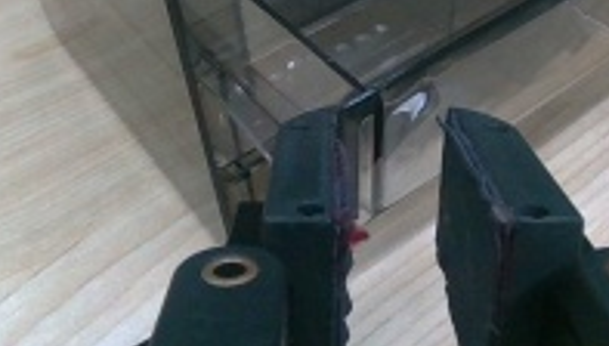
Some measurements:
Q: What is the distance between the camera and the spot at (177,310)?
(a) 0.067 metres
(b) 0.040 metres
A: a
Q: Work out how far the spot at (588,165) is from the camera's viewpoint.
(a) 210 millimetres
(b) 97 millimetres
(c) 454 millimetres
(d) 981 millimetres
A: a
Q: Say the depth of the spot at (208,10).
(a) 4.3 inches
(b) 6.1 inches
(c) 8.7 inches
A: a
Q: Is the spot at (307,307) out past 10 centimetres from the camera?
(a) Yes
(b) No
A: b
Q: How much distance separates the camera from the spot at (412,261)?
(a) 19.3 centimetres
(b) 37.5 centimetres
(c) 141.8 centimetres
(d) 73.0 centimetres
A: a
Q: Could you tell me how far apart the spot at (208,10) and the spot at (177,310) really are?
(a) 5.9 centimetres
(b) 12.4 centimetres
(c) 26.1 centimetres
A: a
